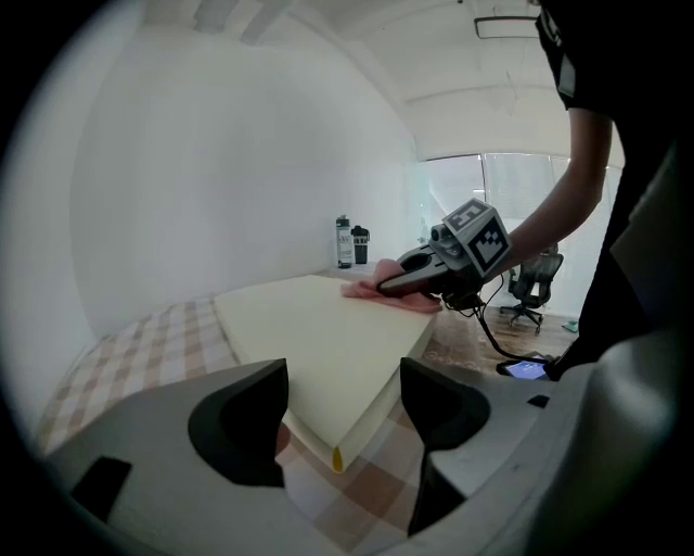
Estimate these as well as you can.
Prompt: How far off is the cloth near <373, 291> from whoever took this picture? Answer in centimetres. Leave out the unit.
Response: 25.5

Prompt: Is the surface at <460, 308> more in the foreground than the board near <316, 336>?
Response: no

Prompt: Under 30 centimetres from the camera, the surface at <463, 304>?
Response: yes

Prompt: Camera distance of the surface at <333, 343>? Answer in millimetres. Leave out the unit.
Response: 121

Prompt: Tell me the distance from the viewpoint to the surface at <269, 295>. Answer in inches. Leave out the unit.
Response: 8.1

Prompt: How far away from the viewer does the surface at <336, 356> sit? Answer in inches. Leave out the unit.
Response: 4.3

